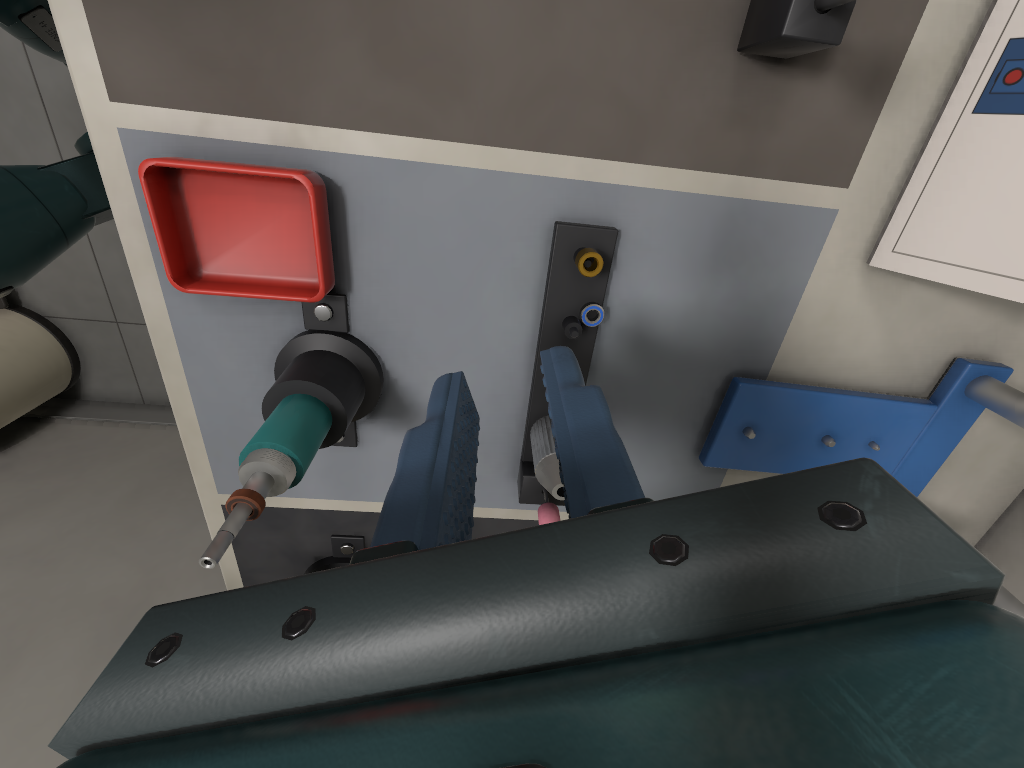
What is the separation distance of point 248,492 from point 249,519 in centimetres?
1.2

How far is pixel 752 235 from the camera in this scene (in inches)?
9.37

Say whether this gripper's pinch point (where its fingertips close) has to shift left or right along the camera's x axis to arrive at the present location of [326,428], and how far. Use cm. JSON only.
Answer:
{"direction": "left", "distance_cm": 9.0}

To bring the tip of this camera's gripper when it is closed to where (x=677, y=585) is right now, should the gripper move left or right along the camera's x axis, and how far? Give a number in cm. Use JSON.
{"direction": "right", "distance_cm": 2.0}

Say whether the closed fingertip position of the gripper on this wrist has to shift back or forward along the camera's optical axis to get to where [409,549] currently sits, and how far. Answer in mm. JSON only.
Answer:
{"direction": "back", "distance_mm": 71}

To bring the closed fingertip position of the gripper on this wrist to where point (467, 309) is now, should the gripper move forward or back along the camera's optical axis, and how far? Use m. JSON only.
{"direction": "forward", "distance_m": 0.099}

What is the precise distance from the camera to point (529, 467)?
291 millimetres

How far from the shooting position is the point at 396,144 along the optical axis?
212mm

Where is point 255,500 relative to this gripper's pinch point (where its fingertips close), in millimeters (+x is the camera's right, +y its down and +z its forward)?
(-97, 44, 19)

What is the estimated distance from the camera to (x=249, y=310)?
0.25 meters

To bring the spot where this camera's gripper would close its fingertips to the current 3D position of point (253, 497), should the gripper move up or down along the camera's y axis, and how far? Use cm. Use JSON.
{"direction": "down", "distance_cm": 4.3}

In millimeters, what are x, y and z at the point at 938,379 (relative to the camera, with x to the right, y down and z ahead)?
(270, -3, 286)

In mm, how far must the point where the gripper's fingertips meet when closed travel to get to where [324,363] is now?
129

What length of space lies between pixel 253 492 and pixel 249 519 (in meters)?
0.01

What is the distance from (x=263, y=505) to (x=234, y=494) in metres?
0.01

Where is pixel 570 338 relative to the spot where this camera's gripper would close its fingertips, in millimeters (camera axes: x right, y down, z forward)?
(33, -25, 91)

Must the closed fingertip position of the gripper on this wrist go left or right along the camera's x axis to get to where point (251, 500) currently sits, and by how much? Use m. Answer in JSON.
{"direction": "left", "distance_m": 0.098}

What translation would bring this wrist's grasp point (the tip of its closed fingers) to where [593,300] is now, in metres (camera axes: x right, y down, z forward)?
(0.045, -0.046, 0.091)

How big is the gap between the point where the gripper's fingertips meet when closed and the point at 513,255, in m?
0.11

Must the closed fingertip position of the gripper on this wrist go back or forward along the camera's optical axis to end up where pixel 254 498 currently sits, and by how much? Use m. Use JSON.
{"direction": "forward", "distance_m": 0.020}
